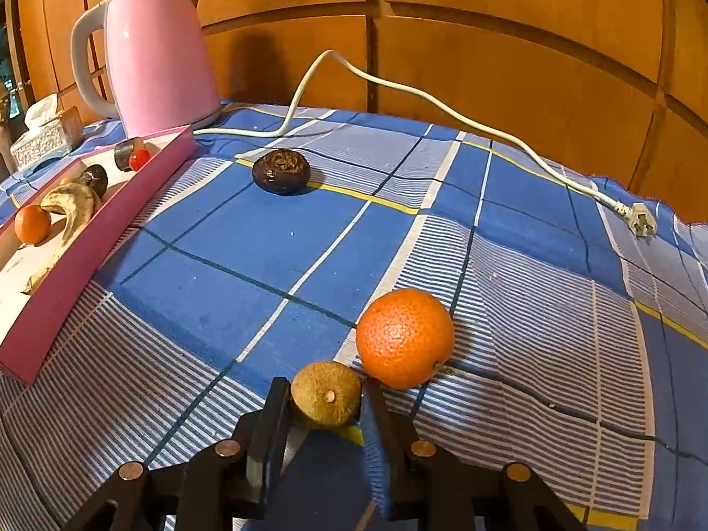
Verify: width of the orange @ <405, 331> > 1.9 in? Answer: no
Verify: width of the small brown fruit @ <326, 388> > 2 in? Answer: no
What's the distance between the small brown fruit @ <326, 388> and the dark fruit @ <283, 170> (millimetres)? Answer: 169 mm
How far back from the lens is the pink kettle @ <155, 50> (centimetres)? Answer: 25.5 cm
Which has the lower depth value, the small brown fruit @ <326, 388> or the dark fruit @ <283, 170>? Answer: the small brown fruit
